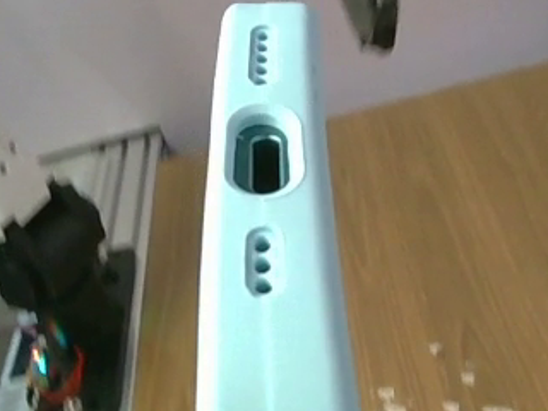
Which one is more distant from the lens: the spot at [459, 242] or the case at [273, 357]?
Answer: The spot at [459, 242] is further away.
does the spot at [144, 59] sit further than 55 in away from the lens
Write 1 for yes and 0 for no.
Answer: 0
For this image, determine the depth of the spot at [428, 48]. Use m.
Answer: Estimated at 0.780 m.
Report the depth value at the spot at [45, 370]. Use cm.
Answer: The depth is 54.6 cm.
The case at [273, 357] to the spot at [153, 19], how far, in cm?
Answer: I get 73.8 cm.
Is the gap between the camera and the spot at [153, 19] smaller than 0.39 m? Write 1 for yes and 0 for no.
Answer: 0
